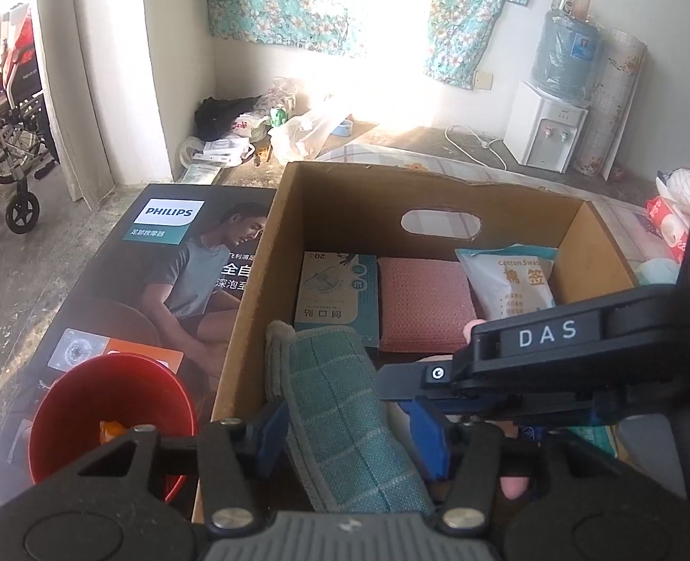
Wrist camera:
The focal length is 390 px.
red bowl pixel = (x=83, y=401)
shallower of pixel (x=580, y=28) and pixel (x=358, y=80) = Pixel (x=580, y=28).
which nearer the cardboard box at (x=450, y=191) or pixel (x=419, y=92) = The cardboard box at (x=450, y=191).
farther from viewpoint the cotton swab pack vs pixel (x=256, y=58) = Pixel (x=256, y=58).
